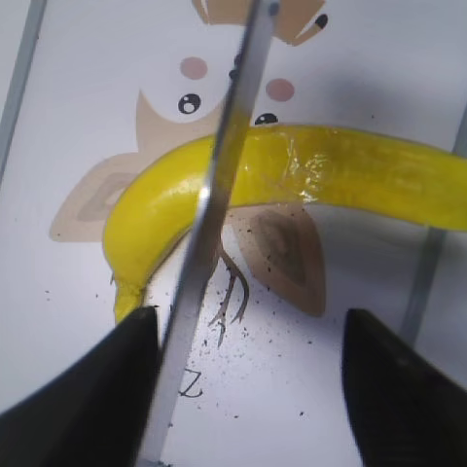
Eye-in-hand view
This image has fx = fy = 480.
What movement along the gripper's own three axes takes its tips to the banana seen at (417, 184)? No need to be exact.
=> right: 3 inches; up: 1 inch; forward: 3 inches
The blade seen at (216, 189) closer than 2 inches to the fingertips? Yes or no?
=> no
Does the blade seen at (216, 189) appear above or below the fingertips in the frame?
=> above
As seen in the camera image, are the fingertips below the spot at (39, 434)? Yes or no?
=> no
